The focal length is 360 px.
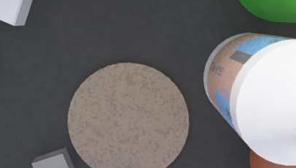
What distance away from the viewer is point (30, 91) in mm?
288

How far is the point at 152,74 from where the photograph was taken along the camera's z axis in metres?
0.284

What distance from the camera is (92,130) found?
29.1cm

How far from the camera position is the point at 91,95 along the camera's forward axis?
0.285 m

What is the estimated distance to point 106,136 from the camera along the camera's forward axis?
0.957 ft

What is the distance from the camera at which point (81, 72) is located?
11.27 inches
